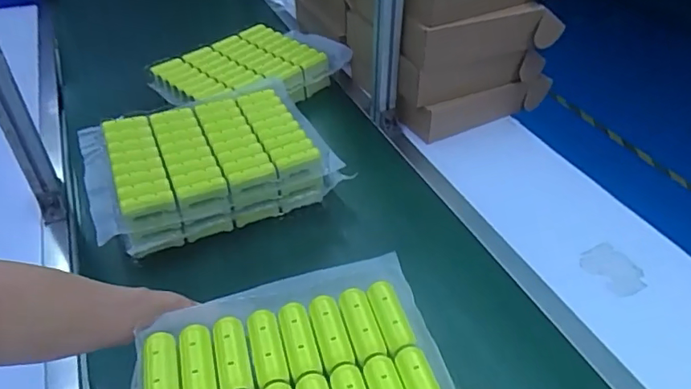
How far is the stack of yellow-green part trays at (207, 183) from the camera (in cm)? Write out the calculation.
Opposite edges: (95, 227), (344, 163)
Actual span ≈ 45.7 cm
Apparent span = sqrt((344 - 95)^2 + (227 - 163)^2) = 257 px
Focal length ≈ 530 px
Distance from the camera = focal length * actual span / apparent span = 530 * 45.7 / 257 = 94.2 cm
